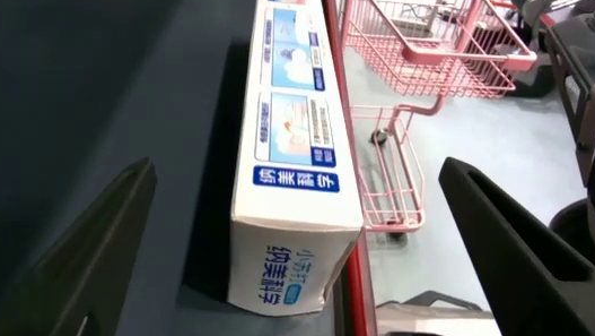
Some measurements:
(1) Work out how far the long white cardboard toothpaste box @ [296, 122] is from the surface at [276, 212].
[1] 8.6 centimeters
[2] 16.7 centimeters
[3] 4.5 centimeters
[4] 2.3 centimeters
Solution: 3
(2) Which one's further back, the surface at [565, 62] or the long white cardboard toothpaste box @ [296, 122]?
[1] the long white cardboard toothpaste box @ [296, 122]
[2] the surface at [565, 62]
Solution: 2
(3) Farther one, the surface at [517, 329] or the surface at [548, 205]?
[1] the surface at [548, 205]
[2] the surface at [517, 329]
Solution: 1
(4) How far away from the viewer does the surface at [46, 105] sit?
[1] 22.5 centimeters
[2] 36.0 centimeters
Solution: 1
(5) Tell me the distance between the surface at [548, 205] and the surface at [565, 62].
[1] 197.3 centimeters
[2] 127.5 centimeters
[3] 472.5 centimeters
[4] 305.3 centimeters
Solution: 2
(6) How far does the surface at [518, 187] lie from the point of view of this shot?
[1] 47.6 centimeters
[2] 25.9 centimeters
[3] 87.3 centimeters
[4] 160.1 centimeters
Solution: 4
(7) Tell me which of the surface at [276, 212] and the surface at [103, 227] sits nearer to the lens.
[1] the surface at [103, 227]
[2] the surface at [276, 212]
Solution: 1
